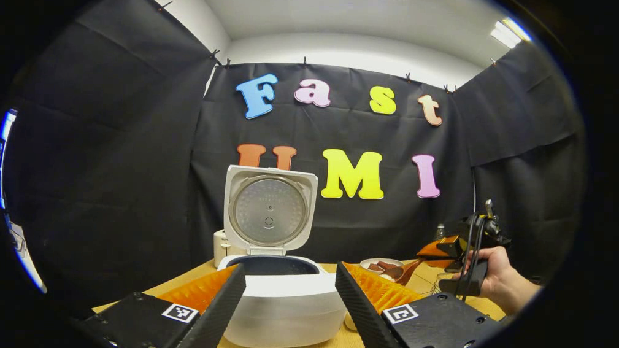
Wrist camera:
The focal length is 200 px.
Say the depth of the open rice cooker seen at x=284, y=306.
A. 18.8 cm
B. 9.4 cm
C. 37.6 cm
A
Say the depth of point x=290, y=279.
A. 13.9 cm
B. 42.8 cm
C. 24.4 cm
C
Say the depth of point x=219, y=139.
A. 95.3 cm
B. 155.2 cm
A
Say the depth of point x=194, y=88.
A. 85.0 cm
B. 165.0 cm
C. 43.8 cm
A
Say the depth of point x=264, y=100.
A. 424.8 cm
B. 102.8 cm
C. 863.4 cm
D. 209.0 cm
B
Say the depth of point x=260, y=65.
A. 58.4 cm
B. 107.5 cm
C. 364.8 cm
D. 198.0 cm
B
